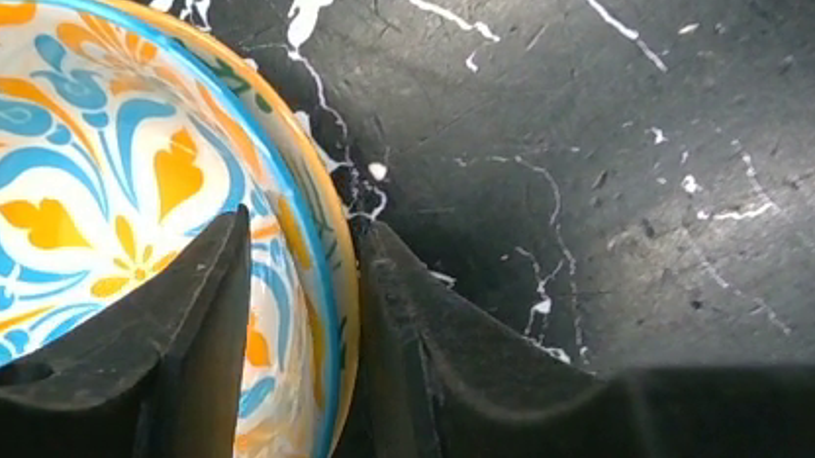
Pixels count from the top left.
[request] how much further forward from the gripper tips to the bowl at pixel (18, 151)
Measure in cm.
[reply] 4 cm
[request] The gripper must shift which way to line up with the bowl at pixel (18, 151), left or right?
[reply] Left
